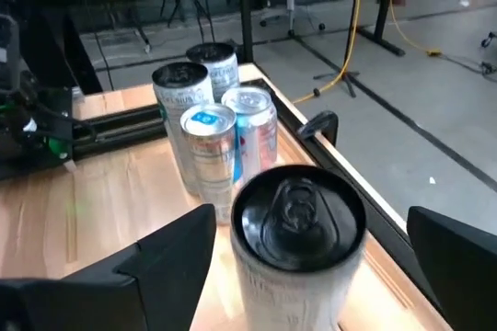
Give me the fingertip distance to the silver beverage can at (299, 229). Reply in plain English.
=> About 1.1 cm from the silver beverage can at (299, 229).
